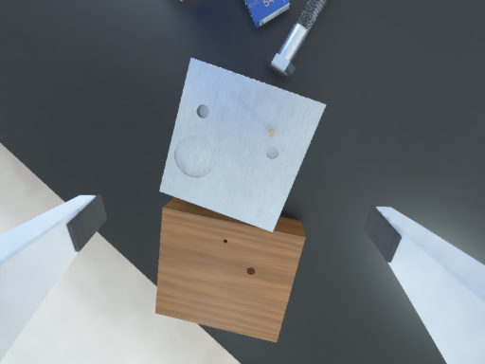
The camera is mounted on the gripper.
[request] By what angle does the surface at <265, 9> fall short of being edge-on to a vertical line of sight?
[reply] Approximately 89 deg.
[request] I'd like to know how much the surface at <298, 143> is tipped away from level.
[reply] Approximately 0 deg.
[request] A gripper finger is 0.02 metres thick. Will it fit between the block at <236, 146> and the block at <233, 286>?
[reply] No.
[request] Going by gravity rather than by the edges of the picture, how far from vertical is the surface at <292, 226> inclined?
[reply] Approximately 0 deg.
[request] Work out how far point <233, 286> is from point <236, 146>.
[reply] Approximately 0.21 metres.
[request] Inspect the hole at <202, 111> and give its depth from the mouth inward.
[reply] Approximately 0.01 metres.
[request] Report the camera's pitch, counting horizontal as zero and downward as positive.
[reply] Approximately 72 deg.
